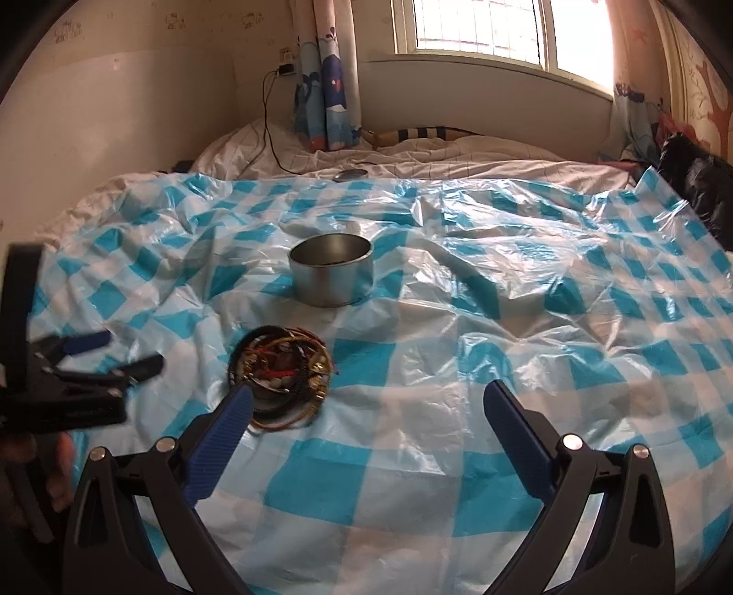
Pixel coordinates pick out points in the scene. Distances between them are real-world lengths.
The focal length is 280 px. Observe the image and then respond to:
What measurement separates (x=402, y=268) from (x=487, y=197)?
33.0cm

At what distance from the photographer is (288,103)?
94.1cm

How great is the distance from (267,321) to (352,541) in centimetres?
22.6

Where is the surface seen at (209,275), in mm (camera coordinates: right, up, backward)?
(-233, 47, -365)

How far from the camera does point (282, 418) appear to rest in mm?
193

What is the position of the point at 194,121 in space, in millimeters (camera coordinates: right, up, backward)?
(-695, 742, -784)

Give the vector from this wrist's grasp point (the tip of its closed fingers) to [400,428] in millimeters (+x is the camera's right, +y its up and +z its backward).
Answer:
(20, -42, -42)

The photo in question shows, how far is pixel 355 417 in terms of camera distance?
0.609ft

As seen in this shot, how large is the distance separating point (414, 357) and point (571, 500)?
19.0 cm

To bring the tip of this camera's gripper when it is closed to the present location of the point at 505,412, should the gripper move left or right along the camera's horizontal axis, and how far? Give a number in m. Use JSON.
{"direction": "right", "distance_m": 0.048}

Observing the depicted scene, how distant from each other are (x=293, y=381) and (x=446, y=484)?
13.3 centimetres

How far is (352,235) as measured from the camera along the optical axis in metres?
0.350

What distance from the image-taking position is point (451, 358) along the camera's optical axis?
0.735 ft

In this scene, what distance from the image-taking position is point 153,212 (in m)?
0.445

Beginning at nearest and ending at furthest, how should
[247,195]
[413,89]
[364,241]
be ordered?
1. [364,241]
2. [247,195]
3. [413,89]

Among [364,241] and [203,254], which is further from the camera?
[203,254]

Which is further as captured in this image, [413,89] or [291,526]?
[413,89]

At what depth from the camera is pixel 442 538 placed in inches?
4.31

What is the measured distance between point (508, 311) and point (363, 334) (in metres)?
0.156

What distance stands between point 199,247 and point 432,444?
1.472 feet

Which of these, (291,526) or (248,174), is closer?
(291,526)

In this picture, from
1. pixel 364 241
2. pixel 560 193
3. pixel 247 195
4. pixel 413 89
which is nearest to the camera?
pixel 364 241

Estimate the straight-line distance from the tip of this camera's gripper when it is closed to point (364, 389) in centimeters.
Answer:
8.3

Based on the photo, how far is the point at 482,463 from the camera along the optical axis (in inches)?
5.48

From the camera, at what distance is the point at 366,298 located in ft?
1.019

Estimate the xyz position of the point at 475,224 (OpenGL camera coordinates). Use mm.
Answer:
(182, 140, -439)

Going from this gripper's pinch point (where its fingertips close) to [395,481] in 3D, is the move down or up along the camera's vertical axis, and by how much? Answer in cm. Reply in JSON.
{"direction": "down", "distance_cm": 6.2}
